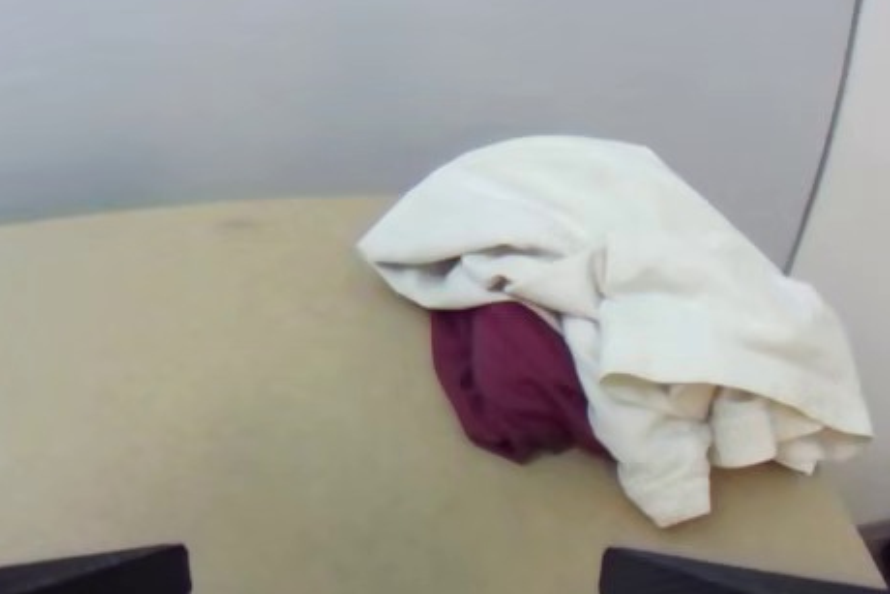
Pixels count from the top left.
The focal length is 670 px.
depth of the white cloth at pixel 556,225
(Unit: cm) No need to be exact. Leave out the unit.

32

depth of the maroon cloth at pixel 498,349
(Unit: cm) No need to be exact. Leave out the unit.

31

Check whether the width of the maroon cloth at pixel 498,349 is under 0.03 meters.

No.

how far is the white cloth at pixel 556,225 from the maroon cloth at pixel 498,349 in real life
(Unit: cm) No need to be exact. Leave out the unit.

7

